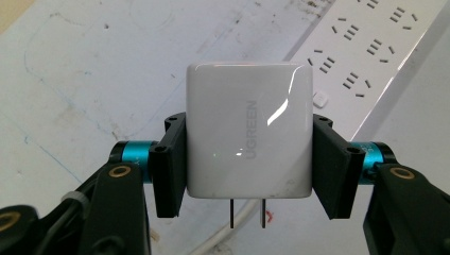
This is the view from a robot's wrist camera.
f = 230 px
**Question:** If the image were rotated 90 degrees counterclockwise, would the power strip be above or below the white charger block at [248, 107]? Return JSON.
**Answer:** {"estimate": "above"}

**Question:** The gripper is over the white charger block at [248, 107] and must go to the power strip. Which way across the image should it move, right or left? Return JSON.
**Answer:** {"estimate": "right"}

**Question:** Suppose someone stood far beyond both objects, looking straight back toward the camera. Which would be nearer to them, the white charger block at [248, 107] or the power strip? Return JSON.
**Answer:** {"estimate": "the power strip"}

